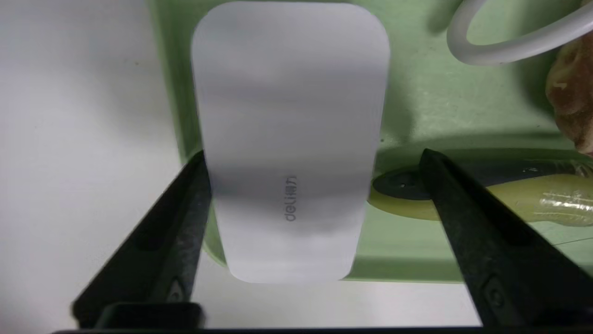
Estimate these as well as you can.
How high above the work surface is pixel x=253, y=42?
It's 2.9 cm up.
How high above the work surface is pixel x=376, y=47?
Its height is 2.8 cm.
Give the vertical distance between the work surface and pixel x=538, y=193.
It's 2.8 cm up.
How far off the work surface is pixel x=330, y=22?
It's 2.8 cm up.
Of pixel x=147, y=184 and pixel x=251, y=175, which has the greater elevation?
It's pixel x=251, y=175.
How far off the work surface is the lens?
It's 12.2 cm up.
